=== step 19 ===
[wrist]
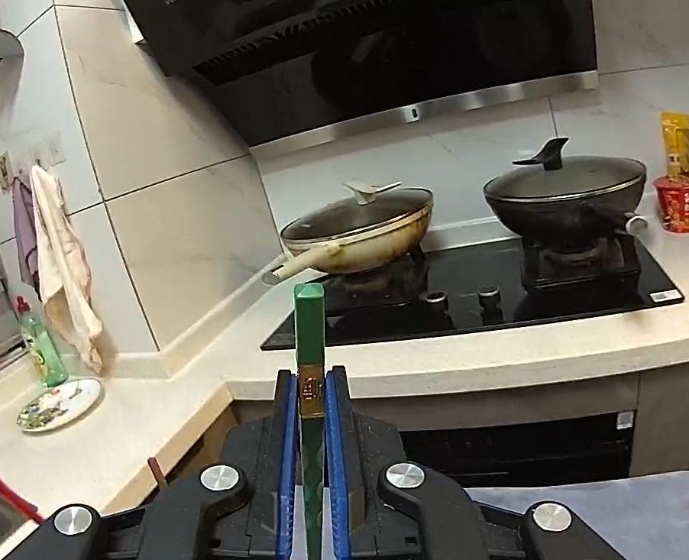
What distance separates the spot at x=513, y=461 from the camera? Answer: The distance from the camera to the spot at x=513, y=461 is 0.699 m.
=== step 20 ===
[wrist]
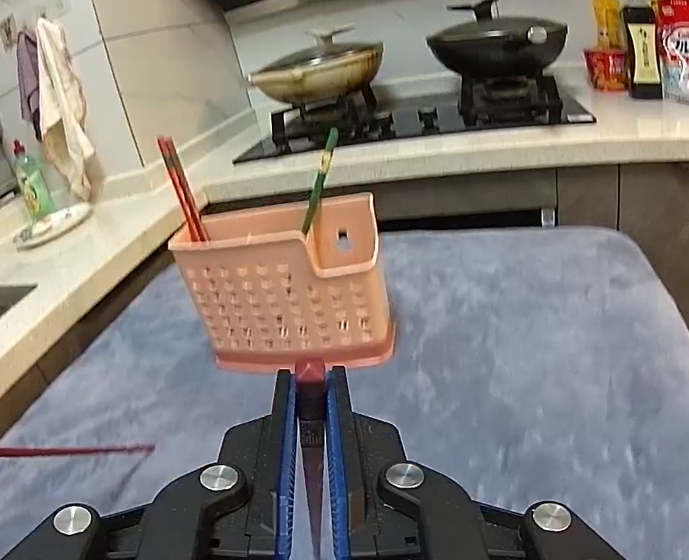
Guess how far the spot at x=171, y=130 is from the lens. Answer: The spot at x=171, y=130 sits 1.034 m from the camera.
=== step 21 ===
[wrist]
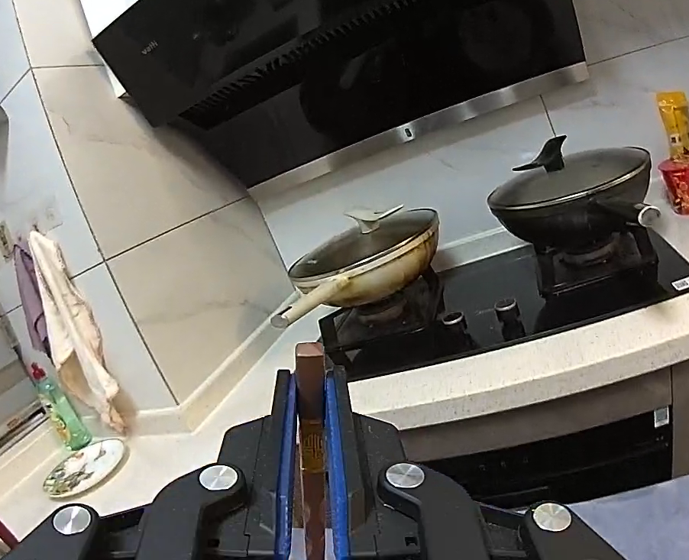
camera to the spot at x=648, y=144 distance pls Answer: From the viewpoint of this photo, the spot at x=648, y=144 is 0.926 m away.
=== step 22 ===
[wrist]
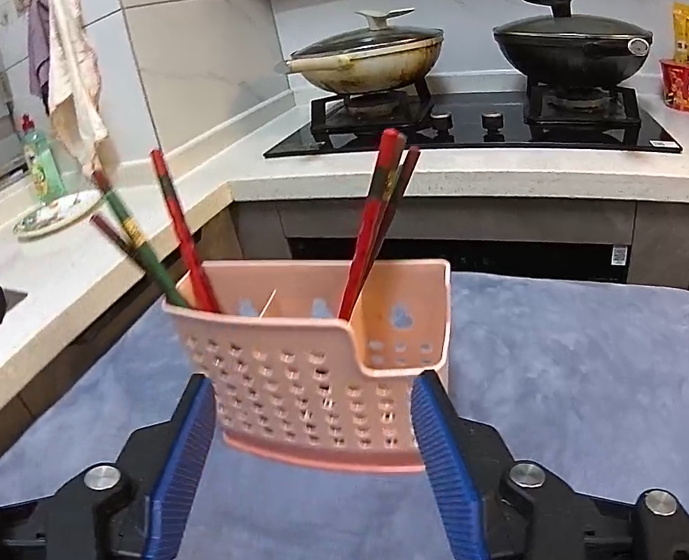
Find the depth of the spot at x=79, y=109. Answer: The spot at x=79, y=109 is at a depth of 0.773 m.
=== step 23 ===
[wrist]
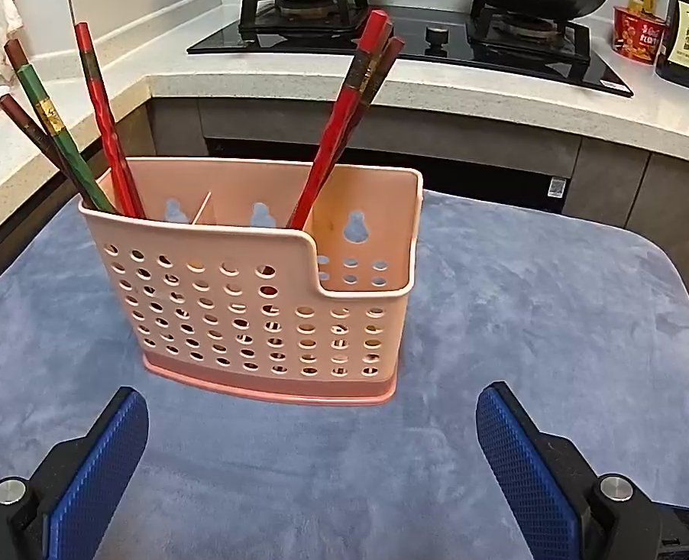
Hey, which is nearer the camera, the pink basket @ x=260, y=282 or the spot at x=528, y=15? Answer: Comparing how far the pink basket @ x=260, y=282 and the spot at x=528, y=15 are from the camera, the nearer is the pink basket @ x=260, y=282.
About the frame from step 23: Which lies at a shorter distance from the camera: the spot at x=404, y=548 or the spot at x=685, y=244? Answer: For the spot at x=404, y=548 versus the spot at x=685, y=244, closer to the camera is the spot at x=404, y=548.
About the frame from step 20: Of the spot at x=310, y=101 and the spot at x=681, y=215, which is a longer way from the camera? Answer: Measured from the camera, the farther of the spot at x=310, y=101 and the spot at x=681, y=215 is the spot at x=310, y=101.
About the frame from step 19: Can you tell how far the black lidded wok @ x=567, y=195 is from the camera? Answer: The range from the camera to the black lidded wok @ x=567, y=195 is 0.683 m.
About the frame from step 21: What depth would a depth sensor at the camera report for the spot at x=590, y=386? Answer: Looking through the camera, the spot at x=590, y=386 is about 0.566 m away.
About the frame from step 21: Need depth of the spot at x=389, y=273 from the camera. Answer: From where the picture was taken, the spot at x=389, y=273 is about 0.834 m away.
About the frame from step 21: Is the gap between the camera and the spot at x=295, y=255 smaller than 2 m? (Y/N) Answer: Y
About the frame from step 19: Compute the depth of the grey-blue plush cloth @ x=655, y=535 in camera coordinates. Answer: The grey-blue plush cloth @ x=655, y=535 lies at roughly 0.346 m from the camera.
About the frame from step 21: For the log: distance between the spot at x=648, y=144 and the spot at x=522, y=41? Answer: The vector from the spot at x=648, y=144 to the spot at x=522, y=41 has a length of 0.403 m.
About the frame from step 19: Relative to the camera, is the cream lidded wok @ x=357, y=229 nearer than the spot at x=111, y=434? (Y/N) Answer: N
